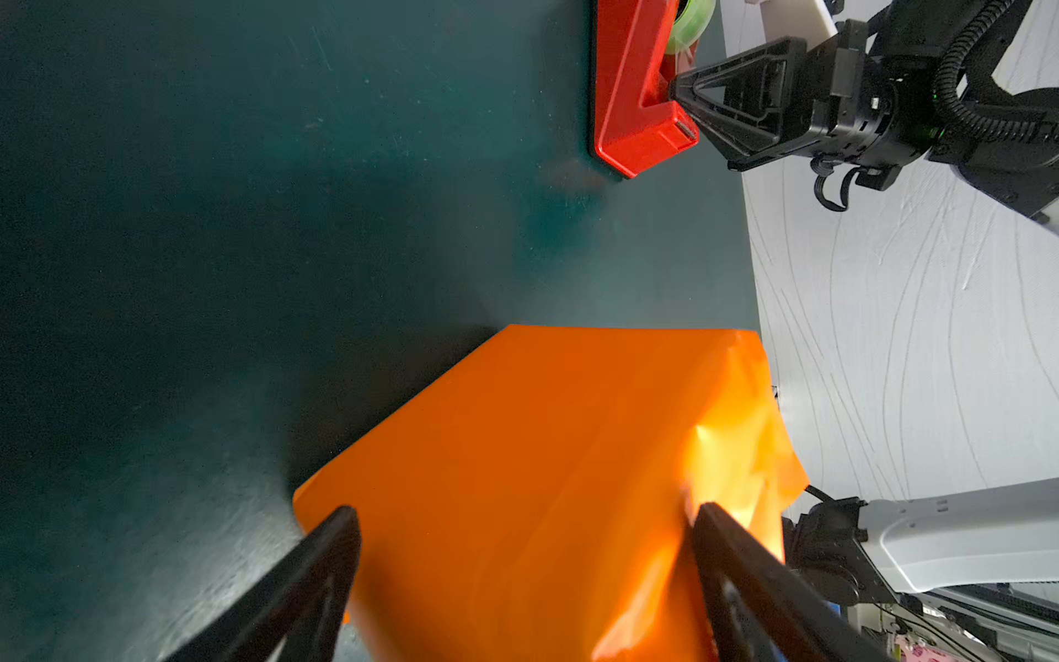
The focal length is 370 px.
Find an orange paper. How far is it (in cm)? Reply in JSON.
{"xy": [516, 459], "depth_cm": 11.6}
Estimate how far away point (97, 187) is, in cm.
11.0
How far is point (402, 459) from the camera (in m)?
0.135
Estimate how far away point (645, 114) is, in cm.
26.6
